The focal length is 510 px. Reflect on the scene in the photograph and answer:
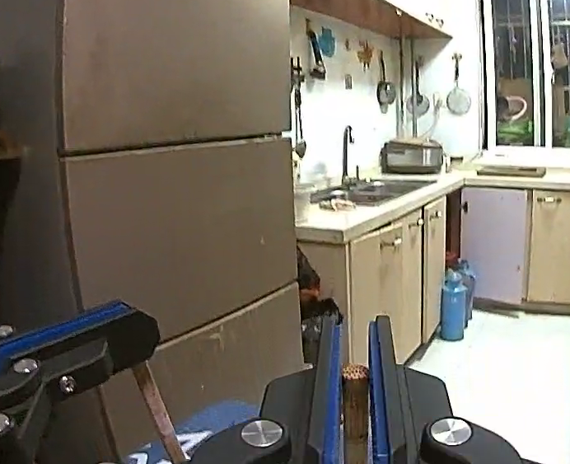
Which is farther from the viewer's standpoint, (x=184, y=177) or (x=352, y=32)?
(x=352, y=32)

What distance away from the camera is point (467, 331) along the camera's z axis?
2568mm

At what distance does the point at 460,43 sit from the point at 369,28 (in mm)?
704

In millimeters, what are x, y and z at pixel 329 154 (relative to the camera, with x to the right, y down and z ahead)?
(218, -386, 2516)

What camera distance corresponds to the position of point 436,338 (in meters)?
2.56

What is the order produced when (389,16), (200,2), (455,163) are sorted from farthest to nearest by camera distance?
1. (455,163)
2. (389,16)
3. (200,2)

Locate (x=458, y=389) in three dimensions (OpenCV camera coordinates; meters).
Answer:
(0.722, 0.683, 2.011)

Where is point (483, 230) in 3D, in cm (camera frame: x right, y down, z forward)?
(111.4, -0.1, 272.4)

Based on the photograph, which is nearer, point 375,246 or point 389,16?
point 375,246

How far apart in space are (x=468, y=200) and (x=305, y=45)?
1270mm

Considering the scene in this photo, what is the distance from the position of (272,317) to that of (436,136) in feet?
7.98

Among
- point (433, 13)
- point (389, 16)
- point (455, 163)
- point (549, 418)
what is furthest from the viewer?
point (455, 163)

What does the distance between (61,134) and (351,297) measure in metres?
1.14

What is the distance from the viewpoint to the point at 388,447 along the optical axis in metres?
0.08

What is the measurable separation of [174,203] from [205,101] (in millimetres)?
202

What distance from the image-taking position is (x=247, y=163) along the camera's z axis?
104.5 cm

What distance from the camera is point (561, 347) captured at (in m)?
2.24

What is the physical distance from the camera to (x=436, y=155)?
2.90 meters

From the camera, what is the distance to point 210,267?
990mm

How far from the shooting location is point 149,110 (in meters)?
0.83

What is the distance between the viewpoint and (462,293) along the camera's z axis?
97.89 inches

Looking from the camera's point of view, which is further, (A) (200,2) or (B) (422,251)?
(B) (422,251)

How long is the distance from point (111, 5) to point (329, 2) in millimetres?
1611
